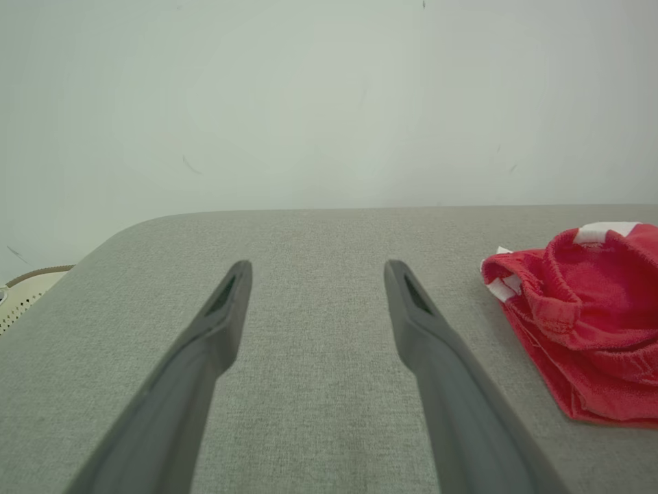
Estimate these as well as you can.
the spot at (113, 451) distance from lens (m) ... 0.05
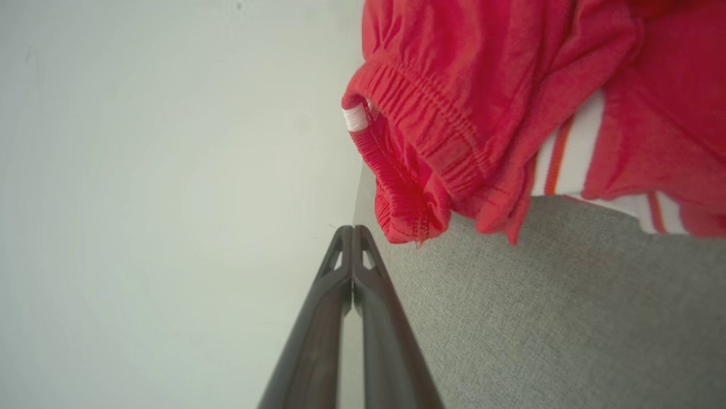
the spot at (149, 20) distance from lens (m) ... 0.38
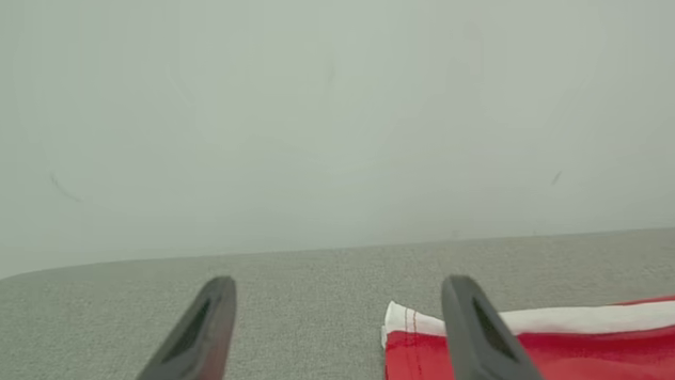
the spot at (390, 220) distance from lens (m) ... 0.62
